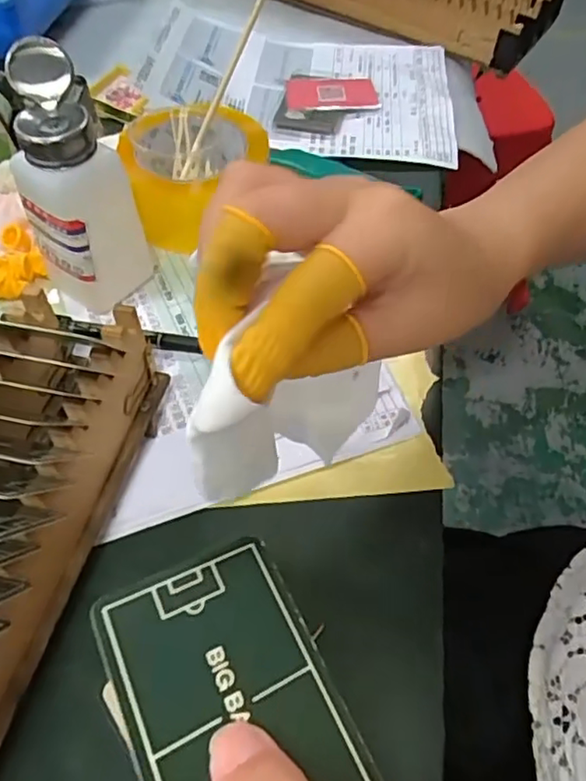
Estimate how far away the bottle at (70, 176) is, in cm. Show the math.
Edge pixels: (16, 41), (119, 305)
True size ≈ 17.0 cm
Size in the image = sqrt((119 - 16)^2 + (305 - 41)^2) = 283 px
Focal length ≈ 600 px
Depth = focal length * true size / size in the image = 600 * 17.0 / 283 = 36.0 cm
